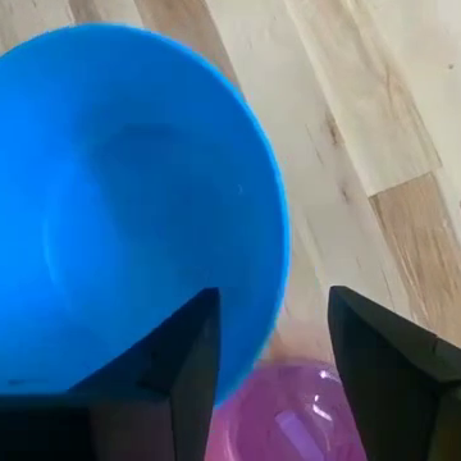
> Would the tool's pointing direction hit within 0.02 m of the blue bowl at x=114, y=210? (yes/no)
no
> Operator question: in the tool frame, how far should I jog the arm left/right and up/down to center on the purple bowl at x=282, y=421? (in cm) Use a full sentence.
The in-plane displacement from the gripper axis to the purple bowl at x=282, y=421 amounts to 1.3 cm to the right and 14.1 cm down.
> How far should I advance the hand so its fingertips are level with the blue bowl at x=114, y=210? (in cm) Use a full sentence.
Only counting the approach direction, the blue bowl at x=114, y=210 is forward of the fingertip plane by 5.0 cm.
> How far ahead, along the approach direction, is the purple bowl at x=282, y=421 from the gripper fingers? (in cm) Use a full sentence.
Depth-wise, along the approach, the purple bowl at x=282, y=421 lies in front of the fingers by 10.0 cm.
